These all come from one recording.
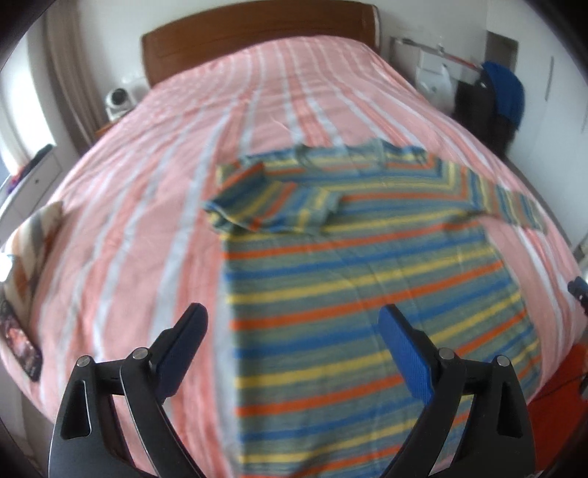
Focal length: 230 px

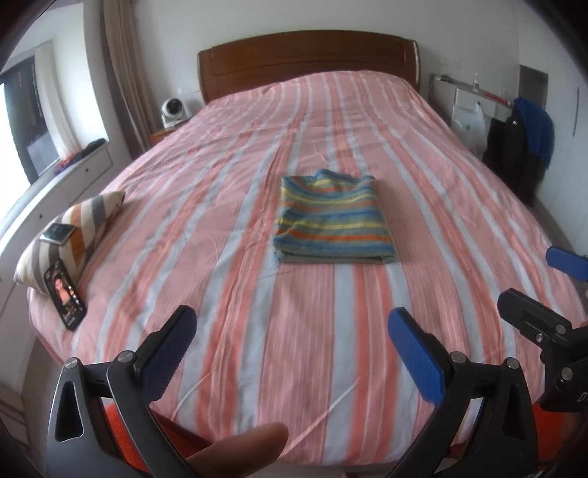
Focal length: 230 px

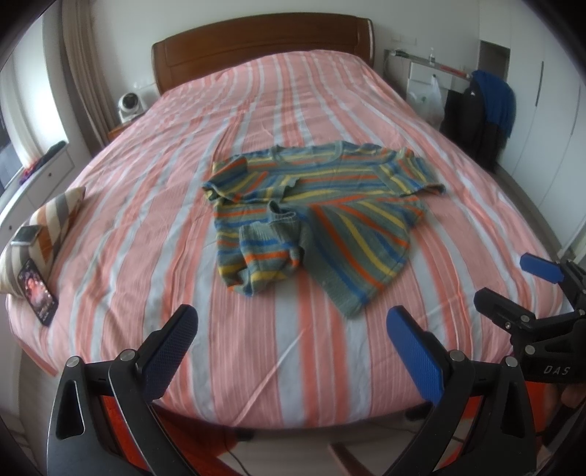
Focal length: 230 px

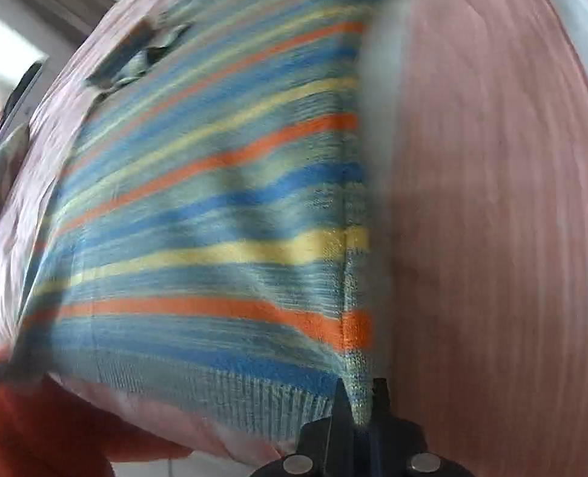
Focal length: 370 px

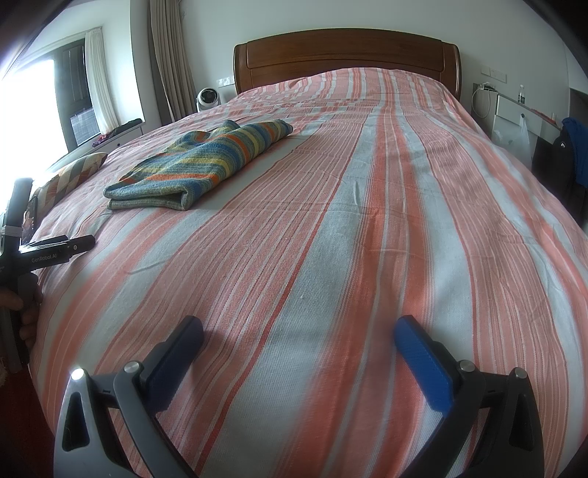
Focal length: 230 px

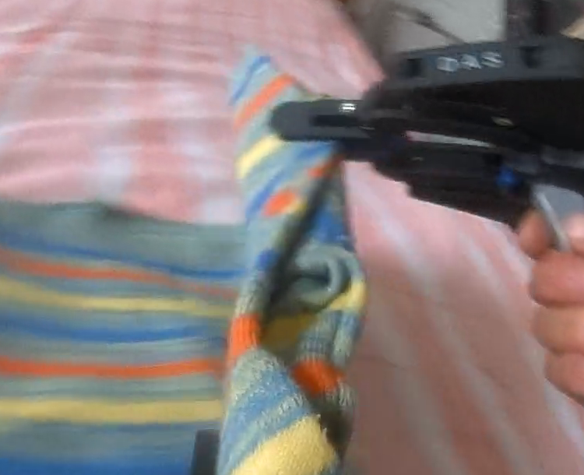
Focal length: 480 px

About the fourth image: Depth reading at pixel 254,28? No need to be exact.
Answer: 265 mm
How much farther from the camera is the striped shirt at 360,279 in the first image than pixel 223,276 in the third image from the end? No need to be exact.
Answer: 53 mm
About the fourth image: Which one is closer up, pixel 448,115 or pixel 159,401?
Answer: pixel 448,115
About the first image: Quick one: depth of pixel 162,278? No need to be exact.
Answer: 240 mm
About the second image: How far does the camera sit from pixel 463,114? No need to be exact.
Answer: 1100 mm
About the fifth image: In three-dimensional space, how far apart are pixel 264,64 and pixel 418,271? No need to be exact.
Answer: 1972 mm
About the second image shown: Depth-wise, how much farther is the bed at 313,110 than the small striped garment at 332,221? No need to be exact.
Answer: 665 mm
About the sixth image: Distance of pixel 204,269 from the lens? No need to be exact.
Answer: 304 mm
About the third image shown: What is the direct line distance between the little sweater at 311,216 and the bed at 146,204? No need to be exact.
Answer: 368 mm
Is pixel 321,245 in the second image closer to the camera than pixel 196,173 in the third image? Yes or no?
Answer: yes
